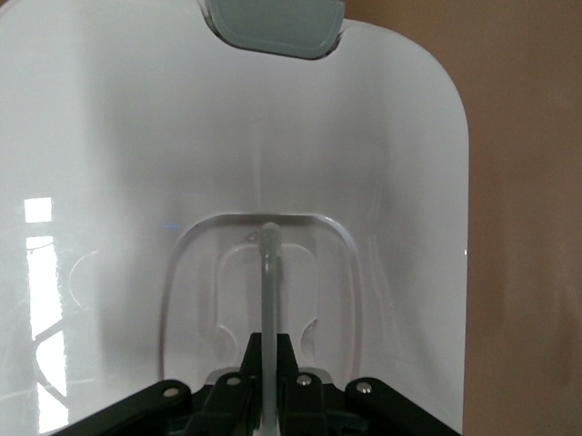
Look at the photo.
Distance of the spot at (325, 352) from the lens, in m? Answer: The spot at (325, 352) sits about 0.201 m away.
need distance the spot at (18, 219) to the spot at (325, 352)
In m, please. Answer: I'd say 0.163 m.
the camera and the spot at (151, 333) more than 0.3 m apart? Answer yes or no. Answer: no
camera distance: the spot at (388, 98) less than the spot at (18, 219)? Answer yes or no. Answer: no
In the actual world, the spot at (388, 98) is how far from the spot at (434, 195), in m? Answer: Just about 0.060 m.
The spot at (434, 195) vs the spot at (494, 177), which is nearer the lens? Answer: I'd say the spot at (434, 195).
